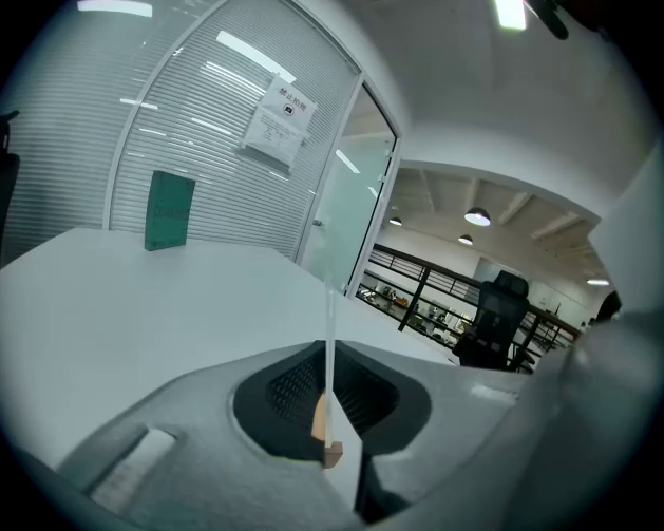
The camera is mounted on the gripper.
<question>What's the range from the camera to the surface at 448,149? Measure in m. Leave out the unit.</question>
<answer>1.383</answer>
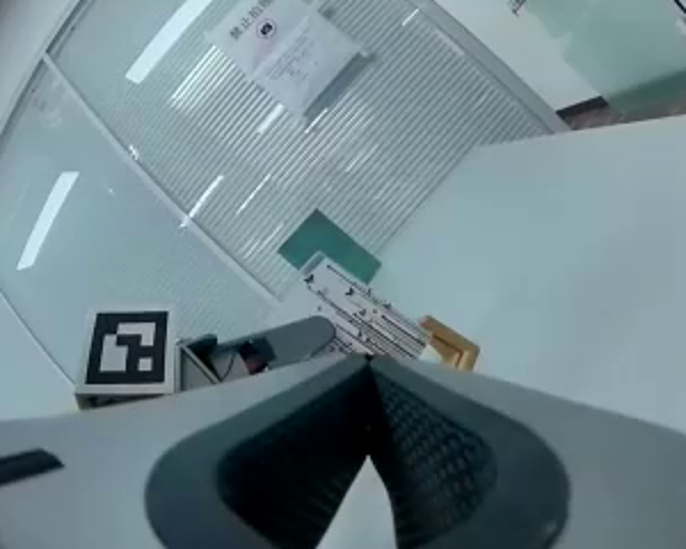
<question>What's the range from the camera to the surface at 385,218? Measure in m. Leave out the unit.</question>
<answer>1.147</answer>
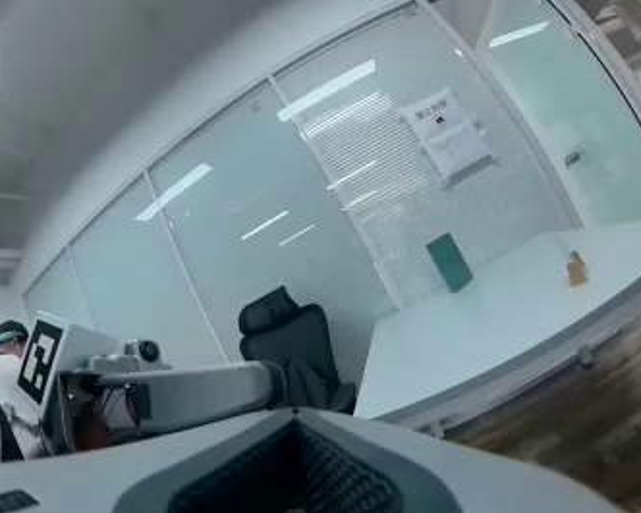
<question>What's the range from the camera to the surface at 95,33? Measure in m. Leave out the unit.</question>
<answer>1.696</answer>
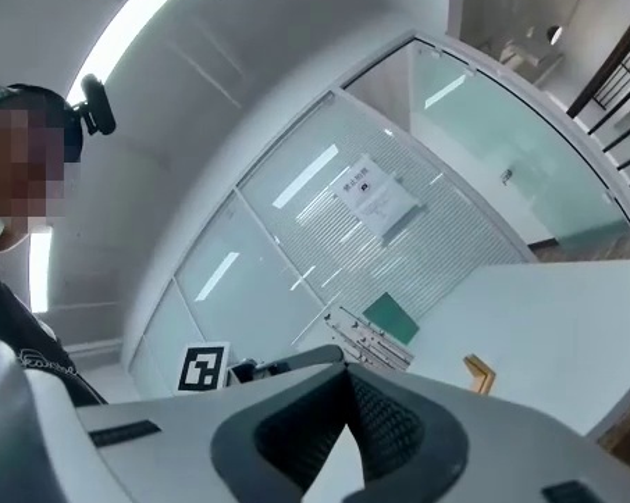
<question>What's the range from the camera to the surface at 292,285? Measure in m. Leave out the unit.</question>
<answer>1.431</answer>
